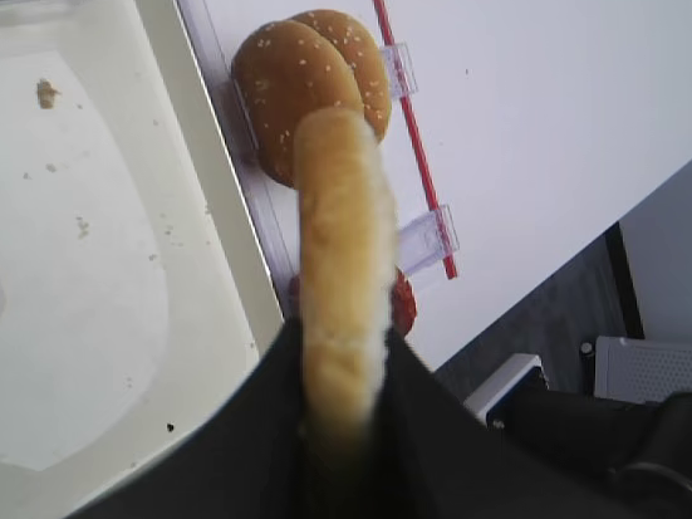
Input: Which one's further back, the spot at pixel <136, 401> or the spot at pixel <510, 486>?
Output: The spot at pixel <136, 401>.
Input: Which one's further back, the spot at pixel <143, 349> or the spot at pixel <541, 336>?
Output: The spot at pixel <541, 336>.
Input: Which one's further back, the spot at pixel <442, 412> or the spot at pixel <47, 327>?
Output: The spot at pixel <47, 327>.
Input: Could you estimate how far the spot at pixel <417, 107> is from the camera? Roughly is fine.
Output: 47cm.
Input: The spot at pixel <417, 107> is how far from the spot at pixel <510, 486>? Roughly is fine.
Output: 43cm.
